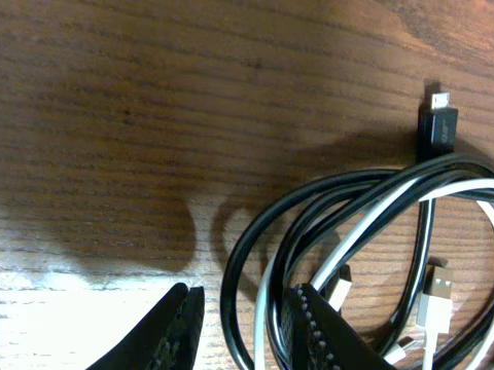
Input: Would a gripper nudging the white USB plug @ [436, 293] straight to the image's closest side edge push it left or right?
Output: right
Input: Would a line sliding down from the top of the photo reach the black plug @ [438, 118] before the white USB plug @ [436, 293]?
Output: yes
